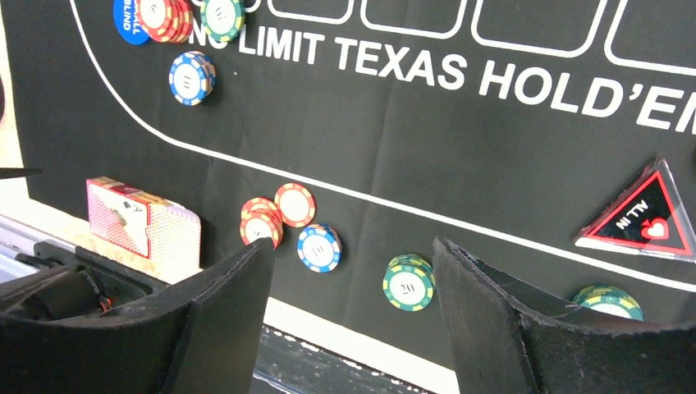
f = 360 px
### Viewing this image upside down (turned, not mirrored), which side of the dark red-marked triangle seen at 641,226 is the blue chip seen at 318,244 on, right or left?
right

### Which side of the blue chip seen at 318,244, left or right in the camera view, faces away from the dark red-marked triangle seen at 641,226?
left

